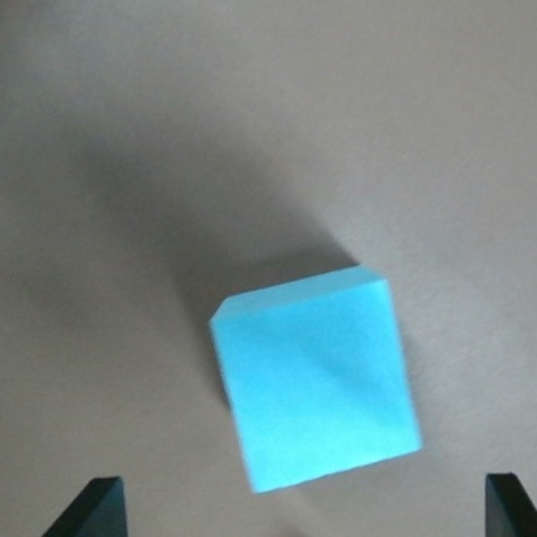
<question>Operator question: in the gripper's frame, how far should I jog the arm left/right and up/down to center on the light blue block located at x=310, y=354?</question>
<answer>1 mm left, 25 mm up</answer>
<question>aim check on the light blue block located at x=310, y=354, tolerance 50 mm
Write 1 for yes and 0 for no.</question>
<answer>1</answer>
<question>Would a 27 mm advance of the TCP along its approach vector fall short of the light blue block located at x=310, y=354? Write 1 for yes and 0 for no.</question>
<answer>1</answer>
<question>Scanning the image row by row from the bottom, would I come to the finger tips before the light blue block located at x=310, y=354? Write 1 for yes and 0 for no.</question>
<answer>1</answer>
